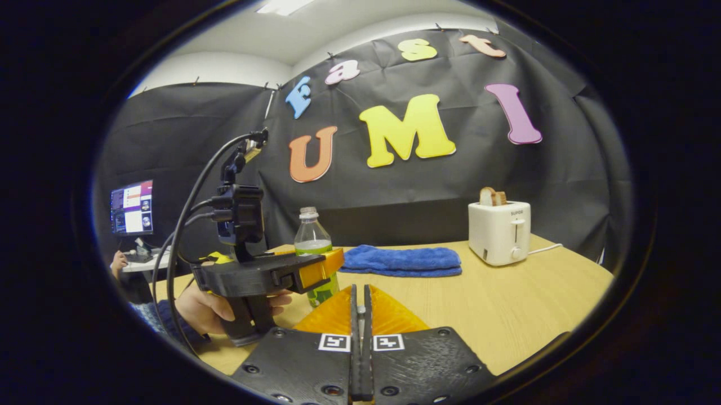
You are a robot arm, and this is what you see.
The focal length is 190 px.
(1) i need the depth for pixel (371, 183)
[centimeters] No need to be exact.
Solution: 71 cm
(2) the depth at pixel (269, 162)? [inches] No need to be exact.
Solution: 40 in
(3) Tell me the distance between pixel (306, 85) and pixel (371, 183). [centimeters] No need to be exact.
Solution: 95 cm
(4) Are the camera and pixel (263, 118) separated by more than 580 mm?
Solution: Yes
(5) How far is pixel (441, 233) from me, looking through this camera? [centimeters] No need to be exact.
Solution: 61 cm
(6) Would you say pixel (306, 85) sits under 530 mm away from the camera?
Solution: No
